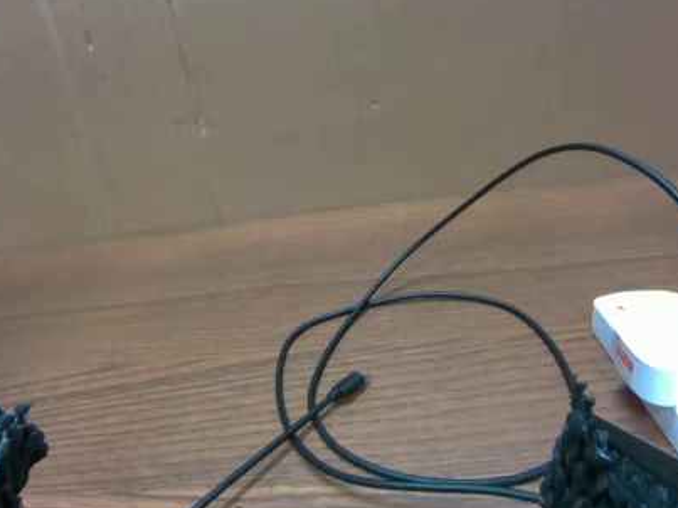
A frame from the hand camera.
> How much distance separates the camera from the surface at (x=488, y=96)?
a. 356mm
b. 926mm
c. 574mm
c
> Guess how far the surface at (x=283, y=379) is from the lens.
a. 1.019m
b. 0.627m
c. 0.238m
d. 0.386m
d
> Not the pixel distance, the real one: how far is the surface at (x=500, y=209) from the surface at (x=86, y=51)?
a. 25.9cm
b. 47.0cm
b
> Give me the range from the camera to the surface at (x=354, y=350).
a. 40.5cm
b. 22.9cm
a
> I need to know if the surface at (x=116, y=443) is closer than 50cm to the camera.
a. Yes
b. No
a
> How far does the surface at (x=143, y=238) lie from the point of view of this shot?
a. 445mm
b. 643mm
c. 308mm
b
